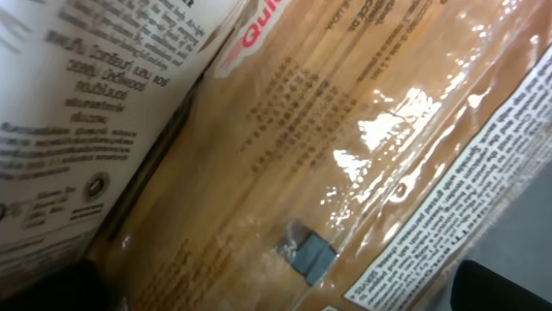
For the log: distance between the spot at pixel <262, 203> and the spot at pixel <187, 280>?
[A] 1.9 in
[B] 1.0 in
Answer: B
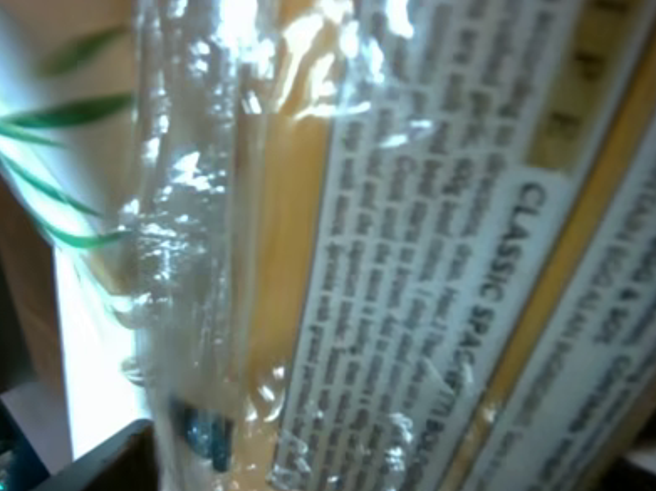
For the log: distance between the spot at pixel <136, 456> and the spot at pixel <505, 312>?
[A] 5.5 in
[B] 2.6 in
Answer: B
